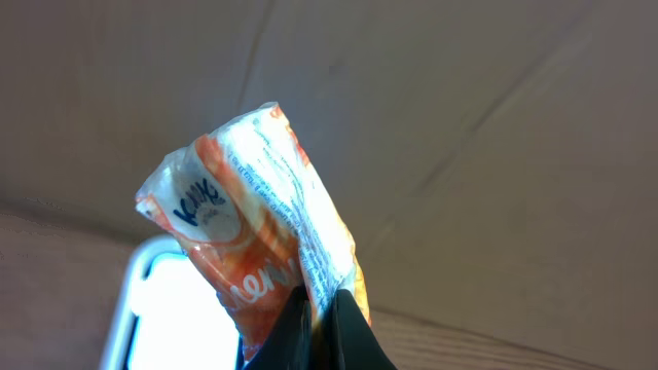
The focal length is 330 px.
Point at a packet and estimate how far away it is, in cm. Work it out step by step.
Location: (233, 194)
Edge pixels: (203, 274), (332, 203)
Size in pixels = √((332 − 203)² + (274 − 203)²) = 147 px
True size ≈ 4.3 cm
Depth = focal length × true size ÷ size in pixels = 330 × 4.3 ÷ 147 = 9.7 cm
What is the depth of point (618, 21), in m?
0.171
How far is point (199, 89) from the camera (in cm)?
21.7
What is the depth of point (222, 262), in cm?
9.5
